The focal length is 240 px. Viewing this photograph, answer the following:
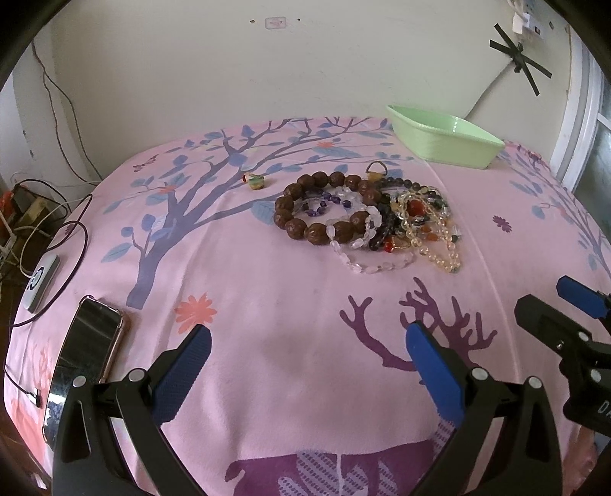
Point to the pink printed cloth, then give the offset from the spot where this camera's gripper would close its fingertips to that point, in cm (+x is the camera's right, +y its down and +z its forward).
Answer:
(275, 305), offset (-1.9, -0.5, 1.8)

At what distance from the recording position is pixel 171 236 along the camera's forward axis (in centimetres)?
20.0

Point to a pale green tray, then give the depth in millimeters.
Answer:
(443, 141), 241 millimeters

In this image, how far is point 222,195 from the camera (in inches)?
9.32

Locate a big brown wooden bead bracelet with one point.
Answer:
[302,230]

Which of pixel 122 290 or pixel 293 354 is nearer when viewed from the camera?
pixel 293 354

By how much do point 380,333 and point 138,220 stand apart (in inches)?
10.98

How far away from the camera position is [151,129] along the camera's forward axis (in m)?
0.374

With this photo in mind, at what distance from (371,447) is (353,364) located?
0.165ft

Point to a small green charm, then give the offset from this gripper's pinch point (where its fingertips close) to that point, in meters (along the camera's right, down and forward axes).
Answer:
[255, 182], offset (-0.054, -0.117, 0.105)

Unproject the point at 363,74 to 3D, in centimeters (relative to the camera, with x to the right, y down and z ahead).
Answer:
(10.3, -33.4, 31.4)

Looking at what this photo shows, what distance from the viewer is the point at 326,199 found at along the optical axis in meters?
0.216

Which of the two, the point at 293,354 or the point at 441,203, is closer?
the point at 293,354

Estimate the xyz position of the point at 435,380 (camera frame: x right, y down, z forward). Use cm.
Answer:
(5.1, 4.8, 7.3)

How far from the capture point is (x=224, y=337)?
135mm

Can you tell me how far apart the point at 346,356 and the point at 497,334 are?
0.363 feet

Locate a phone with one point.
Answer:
(88, 359)

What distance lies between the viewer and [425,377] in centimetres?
8.2

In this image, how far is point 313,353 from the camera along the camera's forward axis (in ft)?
0.417

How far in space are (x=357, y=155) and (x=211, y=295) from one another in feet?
0.823

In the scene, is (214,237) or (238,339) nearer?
(238,339)

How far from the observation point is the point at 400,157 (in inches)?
11.08
